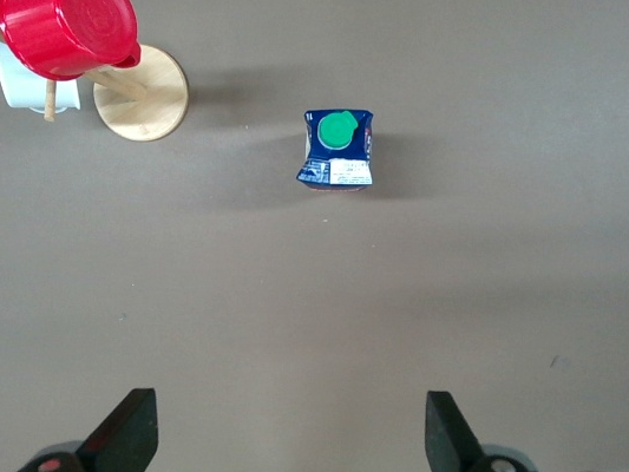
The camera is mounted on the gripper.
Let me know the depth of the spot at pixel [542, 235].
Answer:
From the lens, the spot at pixel [542, 235] is about 24.6in away.
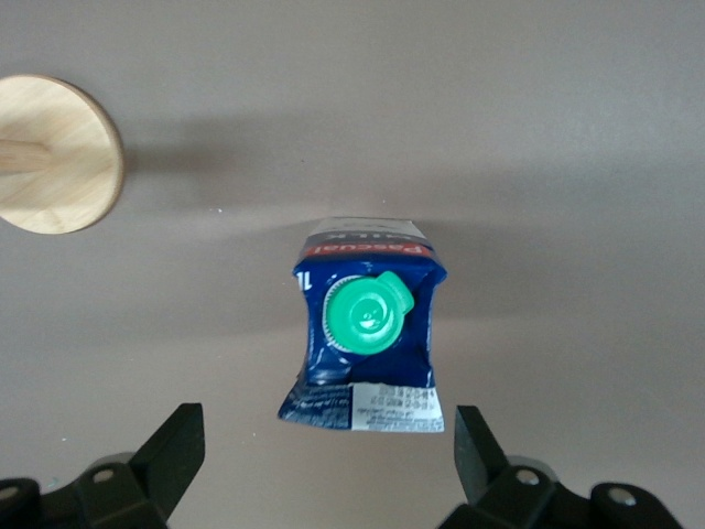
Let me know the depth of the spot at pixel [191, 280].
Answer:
From the lens, the spot at pixel [191, 280] is about 14.7in away.
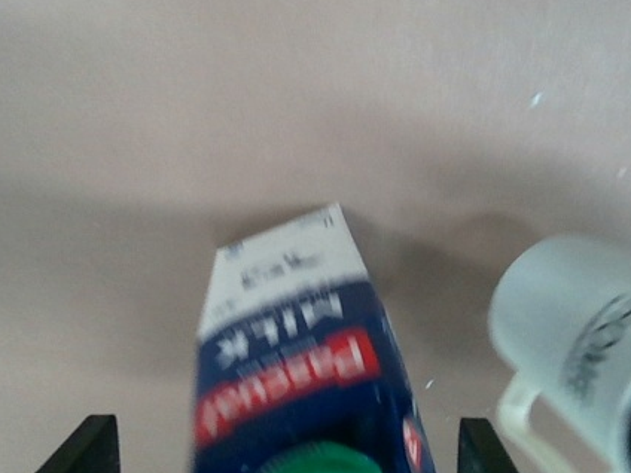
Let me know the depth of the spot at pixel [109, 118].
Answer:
From the lens, the spot at pixel [109, 118] is about 11.7in away.
